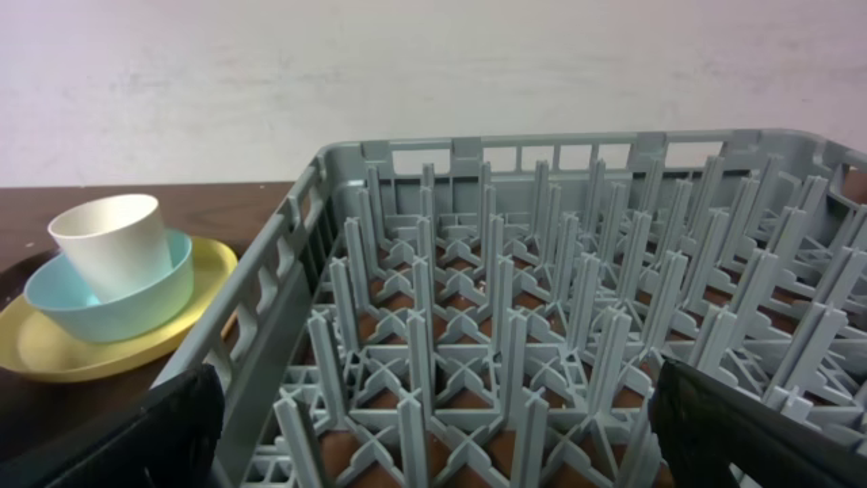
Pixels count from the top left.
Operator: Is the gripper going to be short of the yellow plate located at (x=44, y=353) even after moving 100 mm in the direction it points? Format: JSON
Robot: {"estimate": true}
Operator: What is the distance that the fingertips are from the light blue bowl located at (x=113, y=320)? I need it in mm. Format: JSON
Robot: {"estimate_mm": 339}
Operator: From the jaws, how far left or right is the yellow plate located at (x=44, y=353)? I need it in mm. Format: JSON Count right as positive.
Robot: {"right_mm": -300}
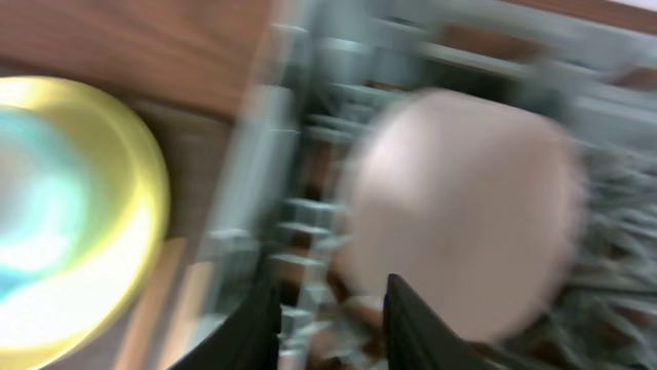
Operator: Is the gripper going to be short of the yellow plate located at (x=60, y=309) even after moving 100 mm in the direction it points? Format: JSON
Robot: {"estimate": false}
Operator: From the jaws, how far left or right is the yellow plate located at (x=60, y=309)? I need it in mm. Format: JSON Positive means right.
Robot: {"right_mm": -163}
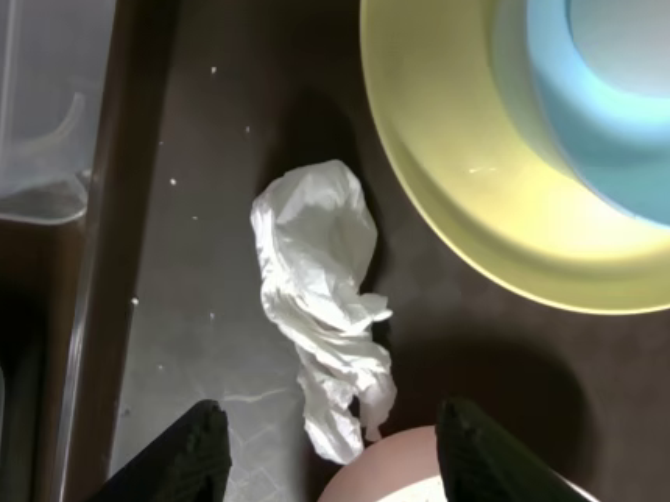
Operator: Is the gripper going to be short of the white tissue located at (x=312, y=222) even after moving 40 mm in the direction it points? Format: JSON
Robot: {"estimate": true}
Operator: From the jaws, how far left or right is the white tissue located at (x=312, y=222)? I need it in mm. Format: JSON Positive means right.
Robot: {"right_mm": -4}
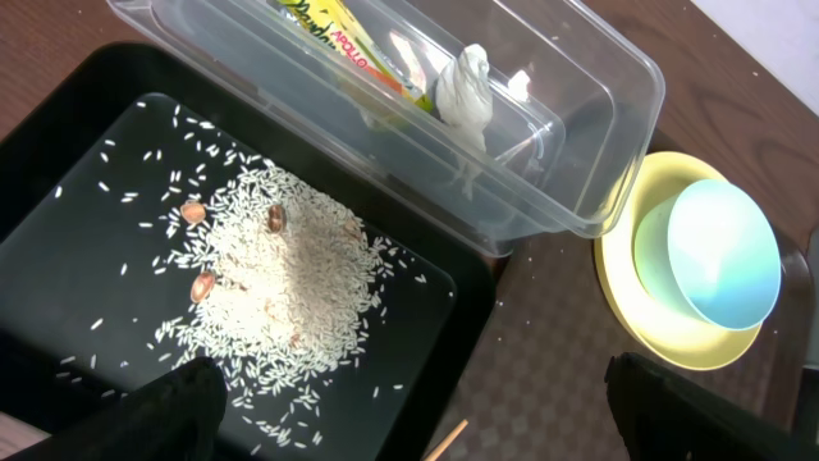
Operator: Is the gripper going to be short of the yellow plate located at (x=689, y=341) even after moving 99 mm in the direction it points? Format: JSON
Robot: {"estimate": true}
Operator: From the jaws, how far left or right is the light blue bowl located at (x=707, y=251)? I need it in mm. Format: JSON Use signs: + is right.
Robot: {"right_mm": 266}
